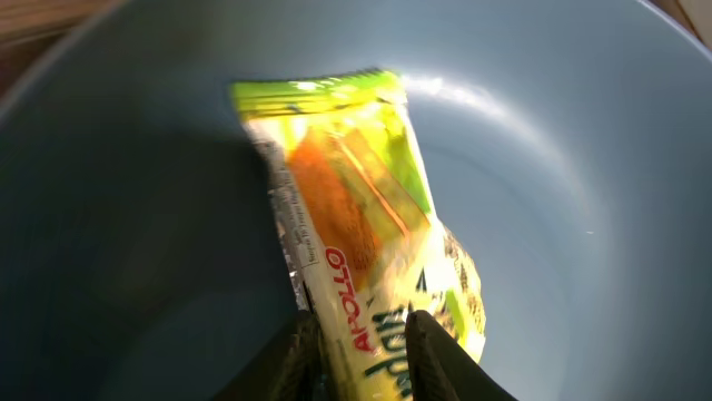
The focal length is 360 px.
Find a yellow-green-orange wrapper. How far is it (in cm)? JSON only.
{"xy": [382, 263], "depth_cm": 10.2}
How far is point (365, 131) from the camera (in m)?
0.115
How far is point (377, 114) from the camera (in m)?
0.117
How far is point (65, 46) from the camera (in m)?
0.075
